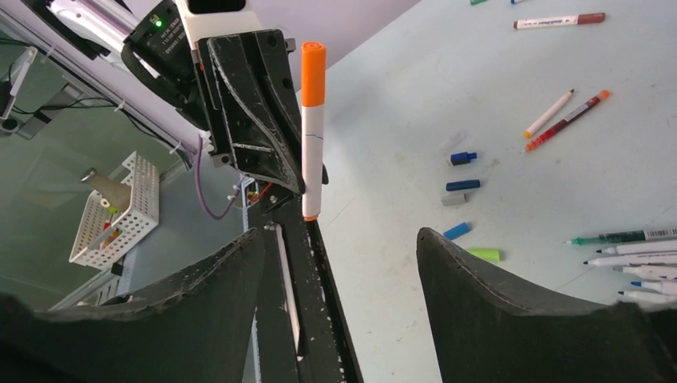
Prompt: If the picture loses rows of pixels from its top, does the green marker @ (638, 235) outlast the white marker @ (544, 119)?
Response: Yes.

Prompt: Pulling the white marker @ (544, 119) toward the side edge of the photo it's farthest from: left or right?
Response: Left.

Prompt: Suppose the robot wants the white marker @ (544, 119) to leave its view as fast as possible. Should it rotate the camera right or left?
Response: Left.

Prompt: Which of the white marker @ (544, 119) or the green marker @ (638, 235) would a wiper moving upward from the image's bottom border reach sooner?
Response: The green marker.

